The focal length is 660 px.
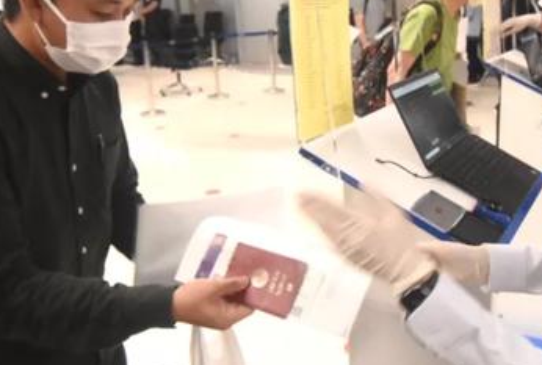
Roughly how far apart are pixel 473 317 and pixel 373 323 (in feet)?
1.67

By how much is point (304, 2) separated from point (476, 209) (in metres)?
0.57

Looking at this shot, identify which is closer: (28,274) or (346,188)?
(28,274)

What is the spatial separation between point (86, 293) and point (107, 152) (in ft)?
1.12

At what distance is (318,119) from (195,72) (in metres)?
10.2

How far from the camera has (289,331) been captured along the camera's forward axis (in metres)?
2.84

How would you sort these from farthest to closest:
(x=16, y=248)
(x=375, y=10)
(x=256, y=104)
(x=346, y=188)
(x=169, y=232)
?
(x=256, y=104), (x=375, y=10), (x=346, y=188), (x=169, y=232), (x=16, y=248)

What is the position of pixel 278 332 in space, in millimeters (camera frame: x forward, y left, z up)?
(2814, -33, -640)

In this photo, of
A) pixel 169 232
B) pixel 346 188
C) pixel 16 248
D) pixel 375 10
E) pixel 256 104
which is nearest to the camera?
pixel 16 248

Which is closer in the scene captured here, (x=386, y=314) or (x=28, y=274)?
(x=28, y=274)

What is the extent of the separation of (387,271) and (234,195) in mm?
398

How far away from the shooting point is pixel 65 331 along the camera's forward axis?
3.39 ft

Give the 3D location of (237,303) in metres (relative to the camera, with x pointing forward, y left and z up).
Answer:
(1.00, 0.05, -0.18)

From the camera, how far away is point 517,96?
296 centimetres

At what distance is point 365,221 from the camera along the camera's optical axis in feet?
2.91

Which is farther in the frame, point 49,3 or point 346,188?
point 346,188

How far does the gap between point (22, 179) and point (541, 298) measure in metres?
2.13

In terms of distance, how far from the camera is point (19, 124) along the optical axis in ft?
3.58

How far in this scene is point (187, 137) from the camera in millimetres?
6613

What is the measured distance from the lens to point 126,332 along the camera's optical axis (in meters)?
1.05

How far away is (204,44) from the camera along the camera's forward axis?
36.7 ft

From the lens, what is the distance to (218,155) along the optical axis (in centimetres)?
585

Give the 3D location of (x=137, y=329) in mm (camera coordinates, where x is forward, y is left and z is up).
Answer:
(1044, 204, -228)
